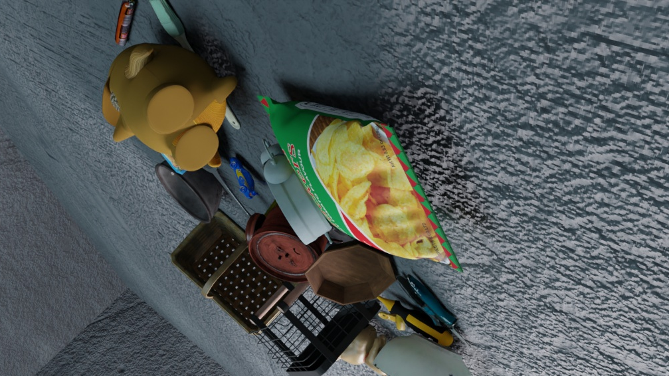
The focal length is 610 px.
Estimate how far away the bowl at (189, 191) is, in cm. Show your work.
Opposite edges: (157, 164), (212, 218)
Real span parallel to the image plane ≈ 14.6 cm
Apparent span = sqrt((212 - 157)^2 + (218 - 164)^2) = 77 px
Distance = focal length * real span / apparent span = 610 * 14.6 / 77 = 115.7 cm
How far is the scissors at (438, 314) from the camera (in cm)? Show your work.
Opposite edges: (404, 274), (469, 345)
Real span parallel to the image plane ≈ 13.7 cm
Apparent span = sqrt((469 - 404)^2 + (345 - 274)^2) = 96 px
Distance = focal length * real span / apparent span = 610 * 13.7 / 96 = 87.1 cm
